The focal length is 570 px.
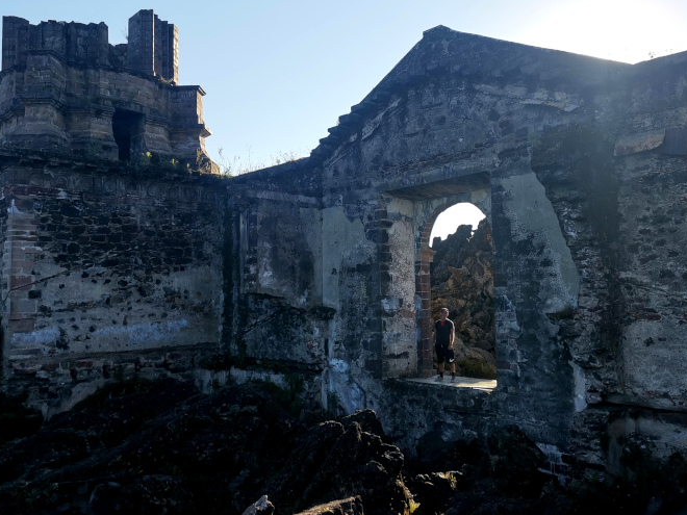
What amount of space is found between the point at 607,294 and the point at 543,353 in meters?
1.08

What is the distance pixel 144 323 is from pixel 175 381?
121cm

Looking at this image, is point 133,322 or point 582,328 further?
point 133,322

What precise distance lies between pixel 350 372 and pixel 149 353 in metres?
3.85

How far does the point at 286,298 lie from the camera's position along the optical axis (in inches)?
393

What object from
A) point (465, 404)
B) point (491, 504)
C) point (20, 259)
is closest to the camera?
point (491, 504)

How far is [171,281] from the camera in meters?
10.8

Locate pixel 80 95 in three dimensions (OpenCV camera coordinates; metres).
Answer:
(-5.02, -3.10, 10.78)

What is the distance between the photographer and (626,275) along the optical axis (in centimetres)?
635

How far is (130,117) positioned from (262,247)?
4.46m

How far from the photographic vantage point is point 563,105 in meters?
6.96

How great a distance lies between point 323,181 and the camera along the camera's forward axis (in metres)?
9.99

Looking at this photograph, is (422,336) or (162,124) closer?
(422,336)

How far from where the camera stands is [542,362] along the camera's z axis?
6.99 metres

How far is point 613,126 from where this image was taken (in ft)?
21.3

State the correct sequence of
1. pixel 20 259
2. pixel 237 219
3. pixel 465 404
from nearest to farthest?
pixel 465 404 → pixel 20 259 → pixel 237 219

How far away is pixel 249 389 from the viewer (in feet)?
28.1

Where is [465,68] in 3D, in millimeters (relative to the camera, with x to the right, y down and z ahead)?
(1730, -2678, 7994)

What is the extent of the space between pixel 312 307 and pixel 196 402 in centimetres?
247

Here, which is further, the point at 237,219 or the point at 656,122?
the point at 237,219

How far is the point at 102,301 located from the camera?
9.96 metres

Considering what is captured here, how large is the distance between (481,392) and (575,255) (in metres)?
2.22

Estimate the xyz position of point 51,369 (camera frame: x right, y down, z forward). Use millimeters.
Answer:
(-4787, 1842, 9364)
